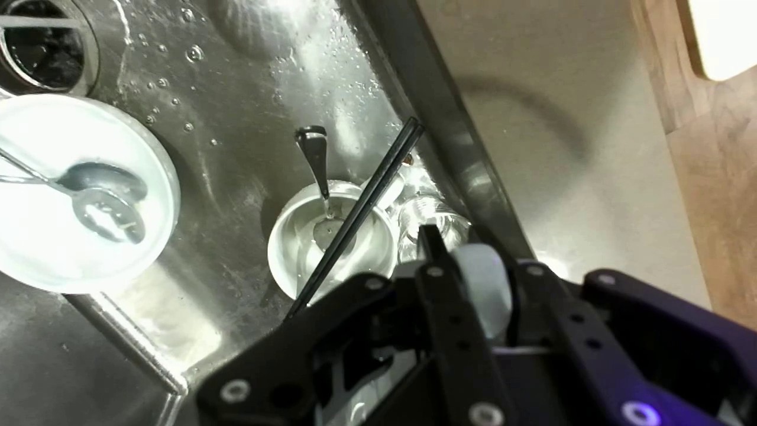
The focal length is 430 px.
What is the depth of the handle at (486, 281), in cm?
14.0
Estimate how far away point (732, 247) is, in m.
1.383
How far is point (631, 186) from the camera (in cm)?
25.3
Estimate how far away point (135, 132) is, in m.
0.345
